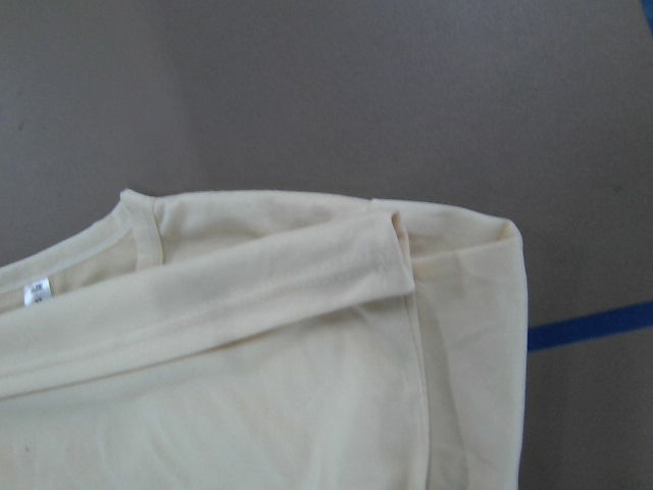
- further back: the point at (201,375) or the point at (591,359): point at (201,375)
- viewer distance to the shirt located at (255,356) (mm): 230
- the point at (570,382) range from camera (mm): 196
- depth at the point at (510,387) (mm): 197
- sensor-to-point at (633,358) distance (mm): 190
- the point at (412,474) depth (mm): 211
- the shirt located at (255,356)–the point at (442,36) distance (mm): 173
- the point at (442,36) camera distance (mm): 212
